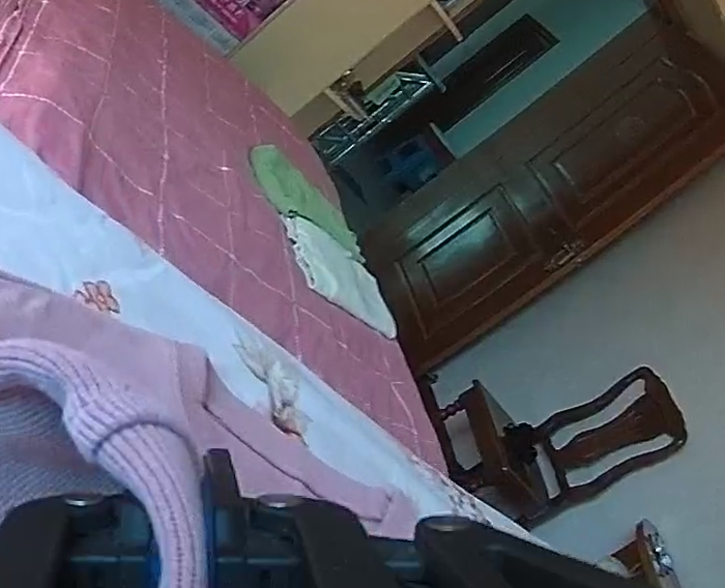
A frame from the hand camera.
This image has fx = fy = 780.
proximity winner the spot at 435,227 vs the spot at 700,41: spot at 700,41
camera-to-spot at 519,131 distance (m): 3.56
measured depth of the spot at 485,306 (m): 3.23
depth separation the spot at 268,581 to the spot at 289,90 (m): 2.46
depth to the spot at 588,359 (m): 2.88
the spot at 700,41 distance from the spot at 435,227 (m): 1.53
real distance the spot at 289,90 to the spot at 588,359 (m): 1.49
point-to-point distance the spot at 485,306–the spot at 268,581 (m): 3.17
